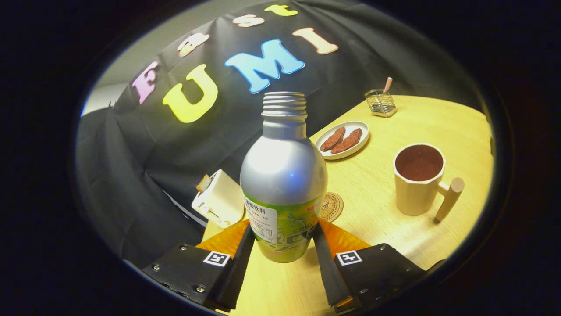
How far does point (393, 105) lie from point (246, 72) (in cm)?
66.7

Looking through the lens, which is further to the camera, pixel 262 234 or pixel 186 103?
pixel 186 103

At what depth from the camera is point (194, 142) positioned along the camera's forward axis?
0.60 metres

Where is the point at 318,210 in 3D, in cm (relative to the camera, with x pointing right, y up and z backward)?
(2.5, -4.0, -10.0)

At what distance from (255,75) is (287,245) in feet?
2.37

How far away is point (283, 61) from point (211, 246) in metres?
0.79

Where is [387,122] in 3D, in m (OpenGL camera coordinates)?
(0.354, 0.161, -0.382)

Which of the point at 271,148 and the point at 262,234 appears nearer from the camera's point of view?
the point at 271,148

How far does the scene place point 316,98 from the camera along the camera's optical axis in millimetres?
639

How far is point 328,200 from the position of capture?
29.8 cm

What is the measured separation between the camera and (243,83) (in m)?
0.55

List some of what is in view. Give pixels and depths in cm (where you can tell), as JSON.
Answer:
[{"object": "cup", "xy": [418, 177]}, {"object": "bottle", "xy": [283, 184], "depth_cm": 7.7}, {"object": "coaster", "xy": [331, 206], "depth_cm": 28.1}]

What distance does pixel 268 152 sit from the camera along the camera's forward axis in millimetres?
81

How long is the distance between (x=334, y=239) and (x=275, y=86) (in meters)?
0.69

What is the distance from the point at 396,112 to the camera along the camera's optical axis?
0.38 m

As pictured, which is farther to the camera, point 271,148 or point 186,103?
point 186,103

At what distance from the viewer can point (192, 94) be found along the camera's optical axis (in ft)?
1.68

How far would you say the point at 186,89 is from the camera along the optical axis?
0.49m
